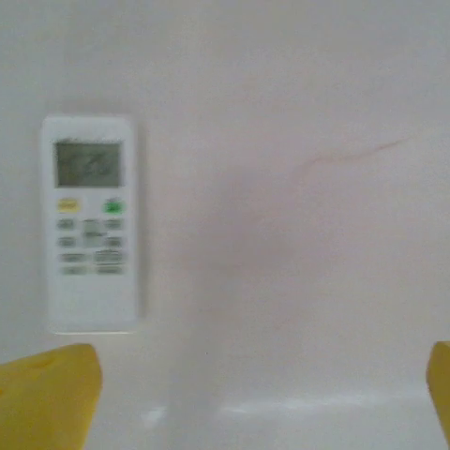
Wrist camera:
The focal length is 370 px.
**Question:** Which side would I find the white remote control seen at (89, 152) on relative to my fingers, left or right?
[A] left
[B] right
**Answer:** A

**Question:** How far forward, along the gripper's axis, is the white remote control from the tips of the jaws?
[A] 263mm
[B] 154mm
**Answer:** B

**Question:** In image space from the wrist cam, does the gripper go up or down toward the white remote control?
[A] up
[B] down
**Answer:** A

